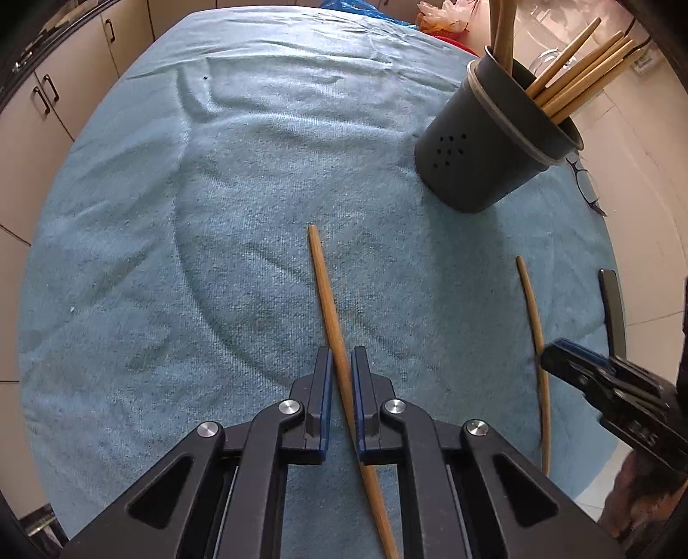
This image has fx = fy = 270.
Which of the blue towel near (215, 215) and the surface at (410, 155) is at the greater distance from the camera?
the surface at (410, 155)
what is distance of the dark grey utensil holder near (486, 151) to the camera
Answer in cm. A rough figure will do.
12cm
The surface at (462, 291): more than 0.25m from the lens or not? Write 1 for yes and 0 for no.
0
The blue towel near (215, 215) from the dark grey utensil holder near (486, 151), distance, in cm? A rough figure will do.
15cm
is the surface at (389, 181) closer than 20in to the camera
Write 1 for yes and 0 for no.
1
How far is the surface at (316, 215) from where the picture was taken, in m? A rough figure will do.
0.14m
